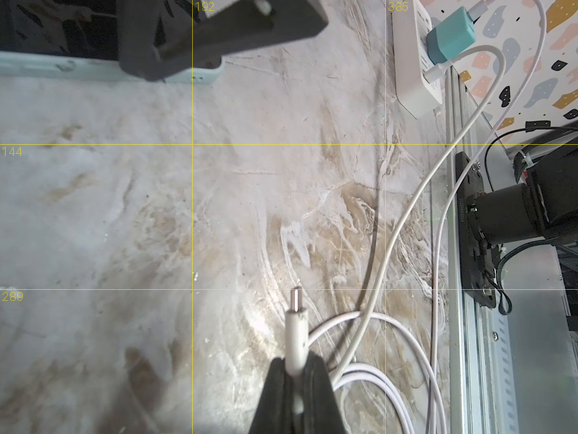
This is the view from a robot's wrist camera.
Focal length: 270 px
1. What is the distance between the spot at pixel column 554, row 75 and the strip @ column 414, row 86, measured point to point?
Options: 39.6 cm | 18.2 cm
39.6 cm
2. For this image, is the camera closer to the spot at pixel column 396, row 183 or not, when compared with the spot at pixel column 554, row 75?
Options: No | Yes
Yes
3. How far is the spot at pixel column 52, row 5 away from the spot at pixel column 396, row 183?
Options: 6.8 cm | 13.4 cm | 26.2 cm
26.2 cm
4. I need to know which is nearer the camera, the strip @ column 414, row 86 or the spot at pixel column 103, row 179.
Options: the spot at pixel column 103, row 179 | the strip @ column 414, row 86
the spot at pixel column 103, row 179
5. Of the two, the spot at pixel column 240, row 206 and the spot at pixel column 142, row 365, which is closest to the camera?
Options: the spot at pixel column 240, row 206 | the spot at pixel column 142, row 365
the spot at pixel column 142, row 365
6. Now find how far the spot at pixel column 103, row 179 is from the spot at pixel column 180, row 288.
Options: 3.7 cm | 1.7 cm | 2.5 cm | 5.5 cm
5.5 cm
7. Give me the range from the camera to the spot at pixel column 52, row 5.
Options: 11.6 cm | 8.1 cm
11.6 cm
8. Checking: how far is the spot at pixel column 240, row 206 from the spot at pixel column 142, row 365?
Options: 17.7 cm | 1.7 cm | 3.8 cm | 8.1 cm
8.1 cm
